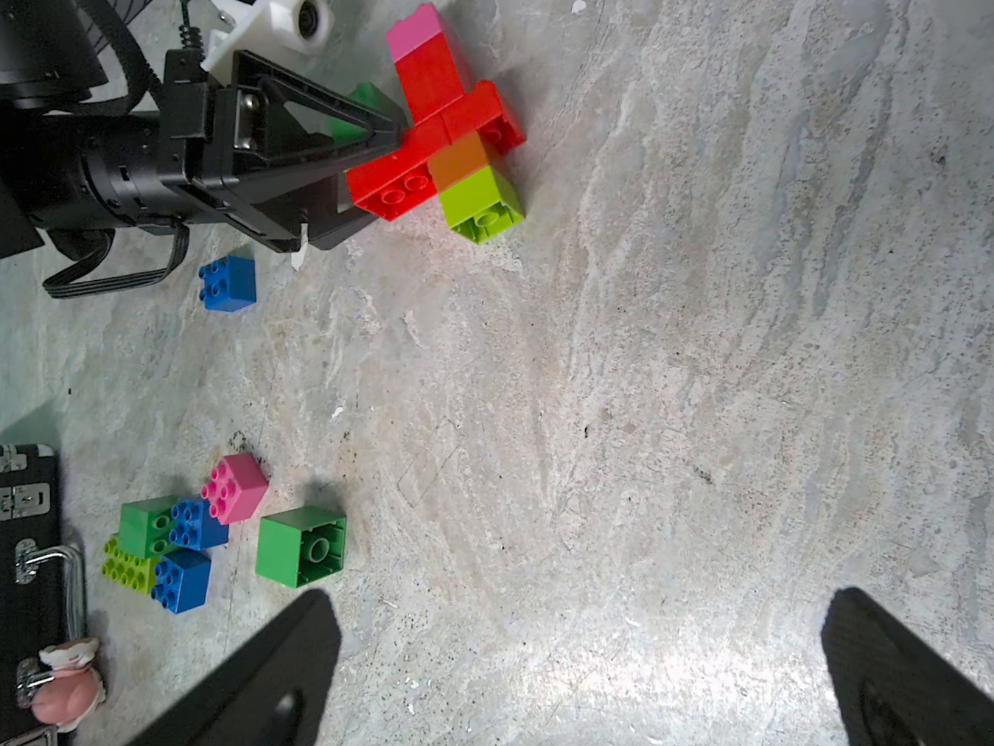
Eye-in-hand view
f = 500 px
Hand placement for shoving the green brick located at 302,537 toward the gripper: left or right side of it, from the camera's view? left
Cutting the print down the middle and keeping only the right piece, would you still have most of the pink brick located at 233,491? no
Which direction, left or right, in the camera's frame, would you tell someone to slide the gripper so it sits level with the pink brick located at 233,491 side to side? left
